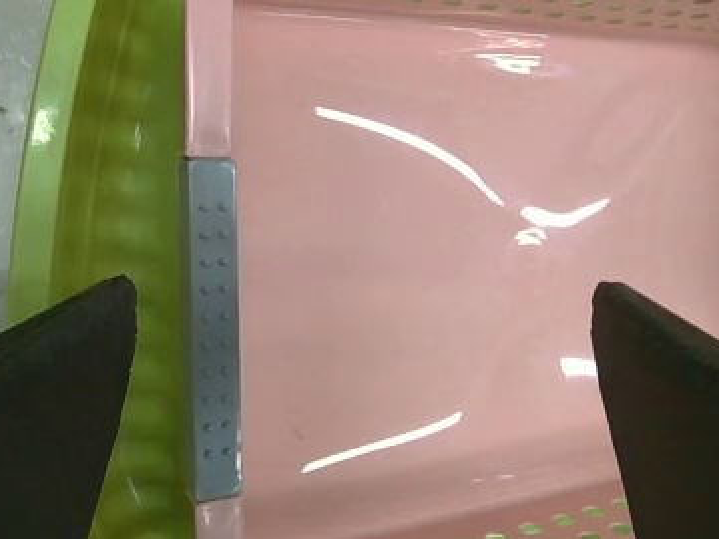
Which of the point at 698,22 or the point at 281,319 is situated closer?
the point at 281,319

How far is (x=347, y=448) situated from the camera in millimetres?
293

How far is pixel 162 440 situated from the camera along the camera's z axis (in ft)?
0.822

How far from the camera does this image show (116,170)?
225 millimetres

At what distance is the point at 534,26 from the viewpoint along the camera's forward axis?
30.3 centimetres

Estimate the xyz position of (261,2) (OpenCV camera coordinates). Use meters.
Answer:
(-0.033, -0.091, 0.261)

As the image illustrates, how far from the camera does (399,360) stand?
29.8 centimetres

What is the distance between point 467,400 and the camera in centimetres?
31.2

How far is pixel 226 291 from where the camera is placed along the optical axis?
0.183 metres

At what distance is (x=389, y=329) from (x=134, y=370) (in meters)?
0.096

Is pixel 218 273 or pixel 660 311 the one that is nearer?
pixel 660 311

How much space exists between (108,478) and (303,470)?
0.233 feet

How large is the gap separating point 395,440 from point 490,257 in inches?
3.15

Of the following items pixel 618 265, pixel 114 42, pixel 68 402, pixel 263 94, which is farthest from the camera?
pixel 618 265

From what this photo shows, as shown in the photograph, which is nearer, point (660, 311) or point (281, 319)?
point (660, 311)

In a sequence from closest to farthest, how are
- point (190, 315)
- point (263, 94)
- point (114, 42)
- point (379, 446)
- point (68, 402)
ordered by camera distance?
point (68, 402)
point (190, 315)
point (114, 42)
point (263, 94)
point (379, 446)

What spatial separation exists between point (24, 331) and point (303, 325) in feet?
0.546

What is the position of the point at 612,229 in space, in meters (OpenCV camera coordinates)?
(0.110, -0.017, 0.335)

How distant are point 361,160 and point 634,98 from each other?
0.135 m

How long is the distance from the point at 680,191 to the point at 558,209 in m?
0.069

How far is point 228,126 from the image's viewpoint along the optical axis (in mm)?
181

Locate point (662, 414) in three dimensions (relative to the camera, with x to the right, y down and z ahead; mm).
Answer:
(43, 21, 111)

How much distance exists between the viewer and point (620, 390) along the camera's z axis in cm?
13.1
